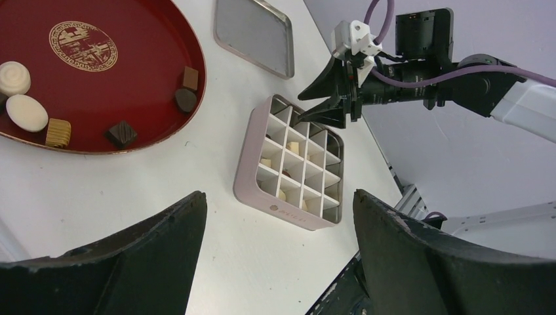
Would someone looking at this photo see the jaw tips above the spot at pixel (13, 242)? yep
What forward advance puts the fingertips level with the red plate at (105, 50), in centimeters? 26.0 centimeters
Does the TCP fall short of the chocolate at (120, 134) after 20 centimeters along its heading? nope
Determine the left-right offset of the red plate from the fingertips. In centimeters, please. 22.6 centimeters left
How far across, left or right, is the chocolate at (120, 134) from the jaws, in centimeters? 18.5 centimeters left
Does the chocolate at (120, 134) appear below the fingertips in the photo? nope
